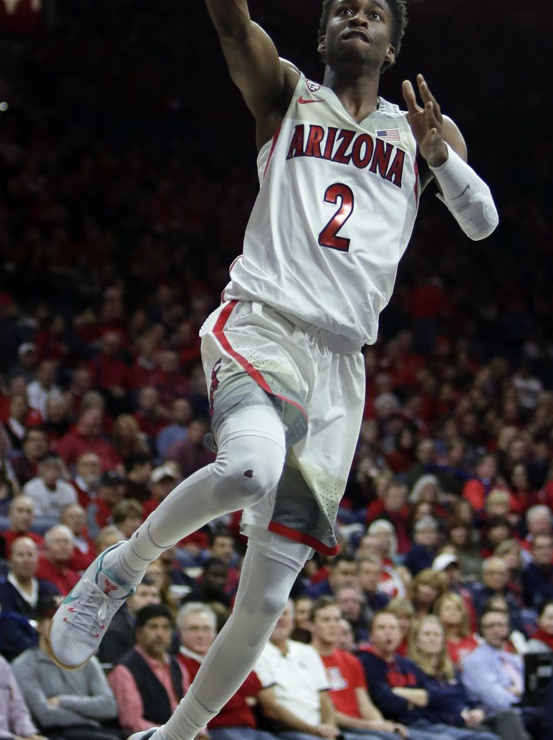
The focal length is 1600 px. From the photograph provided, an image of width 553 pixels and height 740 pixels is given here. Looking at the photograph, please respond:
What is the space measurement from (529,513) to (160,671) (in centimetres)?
530

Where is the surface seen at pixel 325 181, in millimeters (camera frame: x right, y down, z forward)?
(145, -556, 4685)

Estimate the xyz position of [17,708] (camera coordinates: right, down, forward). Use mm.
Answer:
(-1331, 1737, 8269)

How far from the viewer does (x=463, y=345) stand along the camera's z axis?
690 inches

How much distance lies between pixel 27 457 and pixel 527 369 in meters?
7.59

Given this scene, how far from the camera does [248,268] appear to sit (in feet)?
15.4

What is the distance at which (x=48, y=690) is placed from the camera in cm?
855

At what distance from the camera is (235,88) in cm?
2187

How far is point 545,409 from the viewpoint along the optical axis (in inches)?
639

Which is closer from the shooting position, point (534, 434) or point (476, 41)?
point (534, 434)

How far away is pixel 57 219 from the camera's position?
677 inches

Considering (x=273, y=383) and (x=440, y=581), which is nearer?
(x=273, y=383)

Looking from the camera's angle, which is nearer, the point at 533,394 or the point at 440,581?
the point at 440,581

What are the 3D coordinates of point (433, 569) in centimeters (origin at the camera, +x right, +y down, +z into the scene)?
(105, 133, 1075)

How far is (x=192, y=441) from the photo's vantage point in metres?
12.6

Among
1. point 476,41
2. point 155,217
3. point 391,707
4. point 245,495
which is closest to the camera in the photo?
point 245,495

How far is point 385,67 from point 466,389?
38.7 ft

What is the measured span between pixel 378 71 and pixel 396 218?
0.47 meters

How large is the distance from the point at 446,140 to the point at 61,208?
42.1ft

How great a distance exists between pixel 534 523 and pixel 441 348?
453 centimetres

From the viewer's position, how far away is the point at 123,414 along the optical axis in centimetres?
1281

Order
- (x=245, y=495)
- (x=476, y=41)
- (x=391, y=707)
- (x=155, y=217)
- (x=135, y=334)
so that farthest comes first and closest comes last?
(x=476, y=41) > (x=155, y=217) > (x=135, y=334) > (x=391, y=707) > (x=245, y=495)

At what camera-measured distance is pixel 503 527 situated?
12655mm
